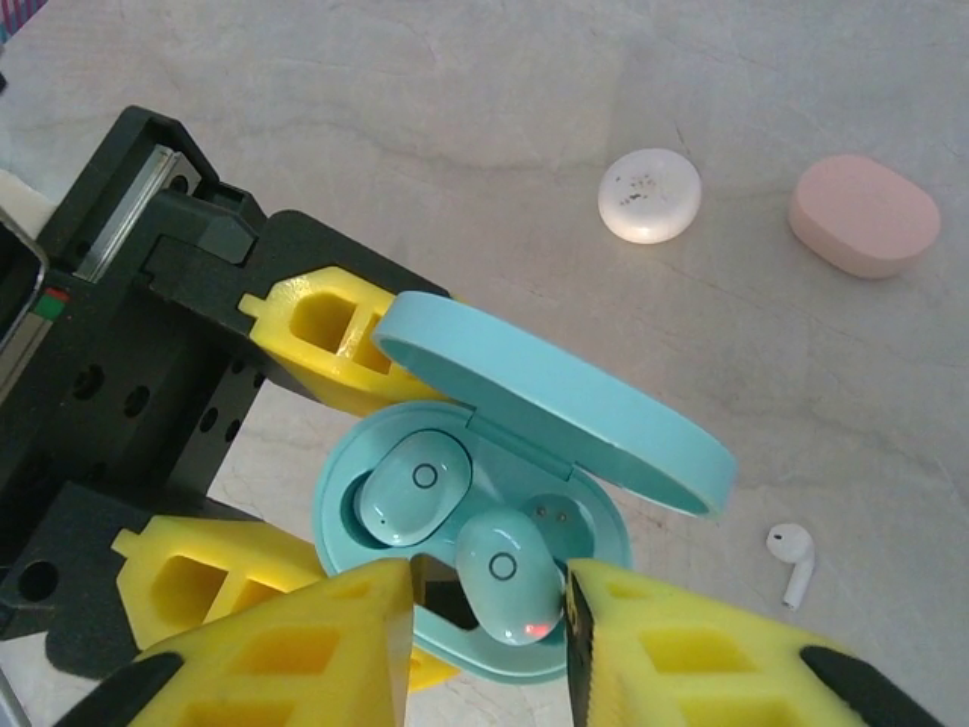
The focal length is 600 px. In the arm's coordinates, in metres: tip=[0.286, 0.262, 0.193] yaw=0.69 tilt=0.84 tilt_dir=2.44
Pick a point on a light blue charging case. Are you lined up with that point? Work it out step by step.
Light blue charging case: pixel (576, 417)
Where the gripper would land, going straight down: (488, 590)
Gap right in the picture ≈ 0.017 m
Gap up in the picture ≈ 0.020 m
Picture right, in the arm's axes = (cos(yaw), sin(yaw)) = (cos(0.69), sin(0.69)) = (0.771, 0.637)
Picture up, in the arm's axes = (-sin(yaw), cos(yaw)) = (-0.637, 0.771)
Move = gap right × picture right + gap up × picture up = 0.017 × (0.771, 0.637) + 0.020 × (-0.637, 0.771) = (0.000, 0.026) m
Target = tip + move = (0.286, 0.262) + (0.000, 0.026) = (0.286, 0.288) m
Distance to move = √(0.000² + 0.026²) = 0.026 m
Lined up (within 0.02 m)? 0.026 ≥ 0.02, so no
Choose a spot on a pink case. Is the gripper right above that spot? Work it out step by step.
Pink case: pixel (863, 215)
Where the gripper would land, going straight down: (488, 590)
Gap right in the picture ≈ 0.139 m
Gap up in the picture ≈ 0.148 m
Picture right, in the arm's axes = (cos(yaw), sin(yaw)) = (cos(0.69), sin(0.69)) = (0.771, 0.637)
Picture up, in the arm's axes = (-sin(yaw), cos(yaw)) = (-0.637, 0.771)
Move = gap right × picture right + gap up × picture up = 0.139 × (0.771, 0.637) + 0.148 × (-0.637, 0.771) = (0.013, 0.203) m
Target = tip + move = (0.286, 0.262) + (0.013, 0.203) = (0.299, 0.465) m
Distance to move = √(0.013² + 0.203²) = 0.203 m
Lined up (within 0.02 m)? 0.203 ≥ 0.02, so no
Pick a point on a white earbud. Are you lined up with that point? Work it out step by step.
White earbud: pixel (791, 553)
Where the gripper would land, going straight down: (488, 590)
Gap right in the picture ≈ 0.090 m
Gap up in the picture ≈ 0.011 m
Picture right, in the arm's axes = (cos(yaw), sin(yaw)) = (cos(0.69), sin(0.69)) = (0.771, 0.637)
Picture up, in the arm's axes = (-sin(yaw), cos(yaw)) = (-0.637, 0.771)
Move = gap right × picture right + gap up × picture up = 0.090 × (0.771, 0.637) + 0.011 × (-0.637, 0.771) = (0.062, 0.066) m
Target = tip + move = (0.286, 0.262) + (0.062, 0.066) = (0.348, 0.328) m
Distance to move = √(0.062² + 0.066²) = 0.091 m
Lined up (within 0.02 m)? 0.091 ≥ 0.02, so no
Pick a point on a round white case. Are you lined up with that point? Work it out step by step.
Round white case: pixel (650, 196)
Where the gripper would land, going straight down: (488, 590)
Gap right in the picture ≈ 0.053 m
Gap up in the picture ≈ 0.176 m
Picture right, in the arm's axes = (cos(yaw), sin(yaw)) = (cos(0.69), sin(0.69)) = (0.771, 0.637)
Picture up, in the arm's axes = (-sin(yaw), cos(yaw)) = (-0.637, 0.771)
Move = gap right × picture right + gap up × picture up = 0.053 × (0.771, 0.637) + 0.176 × (-0.637, 0.771) = (-0.071, 0.169) m
Target = tip + move = (0.286, 0.262) + (-0.071, 0.169) = (0.215, 0.431) m
Distance to move = √((-0.071)² + 0.169²) = 0.183 m
Lined up (within 0.02 m)? 0.183 ≥ 0.02, so no
